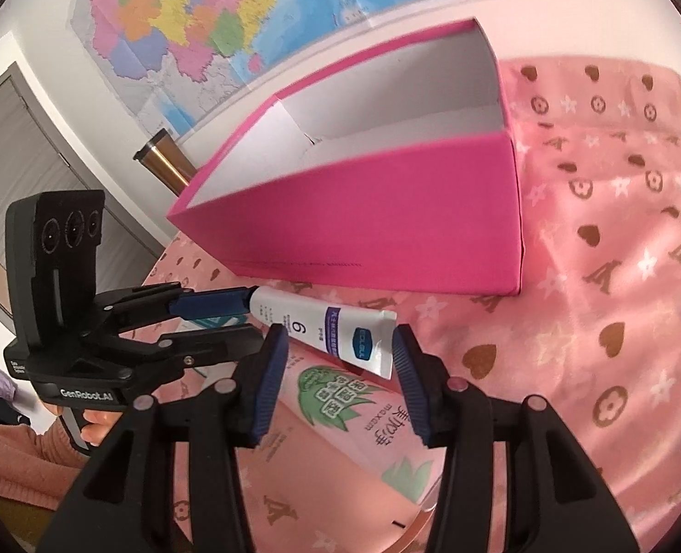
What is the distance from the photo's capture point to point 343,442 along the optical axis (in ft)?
0.381

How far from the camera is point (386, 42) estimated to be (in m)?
0.223

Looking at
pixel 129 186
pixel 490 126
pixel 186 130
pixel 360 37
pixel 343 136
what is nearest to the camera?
pixel 490 126

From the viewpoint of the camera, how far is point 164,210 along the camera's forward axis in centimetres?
106.0

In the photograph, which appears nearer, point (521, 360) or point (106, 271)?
point (521, 360)

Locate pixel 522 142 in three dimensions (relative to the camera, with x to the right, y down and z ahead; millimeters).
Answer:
(172, -123, 202)

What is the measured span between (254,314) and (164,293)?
0.226 ft

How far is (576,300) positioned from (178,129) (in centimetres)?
77.4

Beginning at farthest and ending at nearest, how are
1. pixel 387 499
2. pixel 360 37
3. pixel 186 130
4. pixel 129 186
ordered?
pixel 129 186, pixel 186 130, pixel 360 37, pixel 387 499

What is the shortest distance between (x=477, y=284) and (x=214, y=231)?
0.655 ft

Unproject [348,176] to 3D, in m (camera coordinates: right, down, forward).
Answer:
(0.003, -0.041, 0.111)

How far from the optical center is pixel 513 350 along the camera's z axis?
120mm

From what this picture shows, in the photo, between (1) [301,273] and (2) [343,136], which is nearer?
(1) [301,273]

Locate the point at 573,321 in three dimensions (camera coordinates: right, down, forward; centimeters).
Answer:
(11.8, 2.5, 10.6)

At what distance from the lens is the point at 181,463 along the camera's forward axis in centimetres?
17.7

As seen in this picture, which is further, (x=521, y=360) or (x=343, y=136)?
(x=343, y=136)

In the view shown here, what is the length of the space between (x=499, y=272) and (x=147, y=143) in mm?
574

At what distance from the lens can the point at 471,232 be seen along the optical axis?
0.112m

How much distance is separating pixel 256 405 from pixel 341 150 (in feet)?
1.113

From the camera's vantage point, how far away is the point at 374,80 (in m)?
0.272

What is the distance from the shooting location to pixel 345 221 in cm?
14.0

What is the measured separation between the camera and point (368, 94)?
0.959 feet

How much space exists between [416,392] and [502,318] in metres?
0.084
